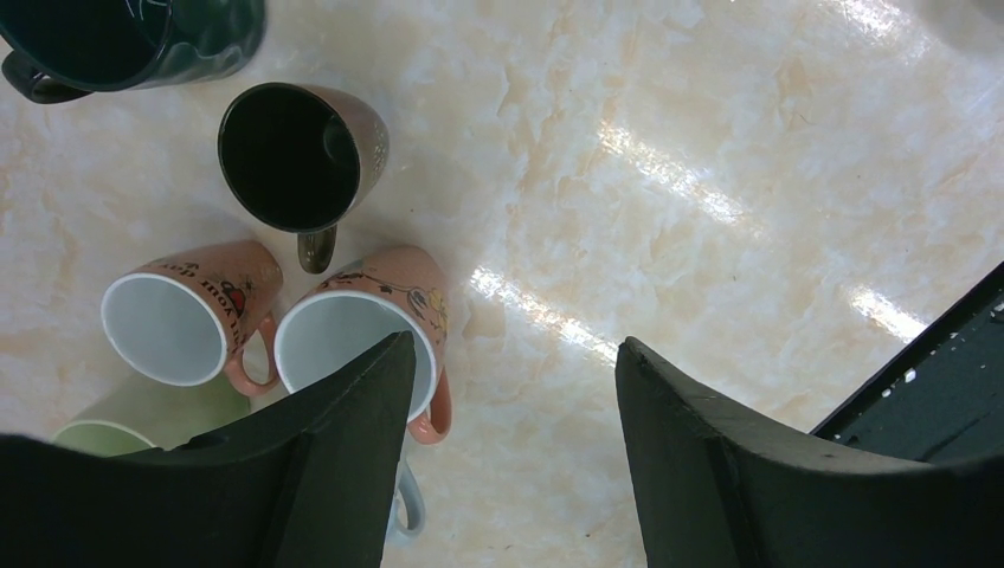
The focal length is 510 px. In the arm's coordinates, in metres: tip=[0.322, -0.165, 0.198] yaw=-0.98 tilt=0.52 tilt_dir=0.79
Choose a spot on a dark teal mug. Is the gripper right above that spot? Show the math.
Dark teal mug: pixel (92, 46)
Going straight down, the gripper lands at: (544, 212)
Error right in the image ≈ -0.217 m
Error up in the image ≈ 0.093 m
Image right, in the arm's axes = (cos(yaw), sin(yaw)) = (cos(-0.98), sin(-0.98)) = (0.557, -0.830)
Image up, in the arm's axes = (-sin(yaw), cos(yaw)) = (0.830, 0.557)
Move = error right × image right + error up × image up = -0.217 × (0.557, -0.830) + 0.093 × (0.830, 0.557) = (-0.044, 0.232) m
New position = tip + move = (0.322, -0.165) + (-0.044, 0.232) = (0.278, 0.067) m
Distance to move = √((-0.044)² + 0.232²) = 0.236 m
Lined up (within 0.02 m)? 0.236 ≥ 0.02, so no
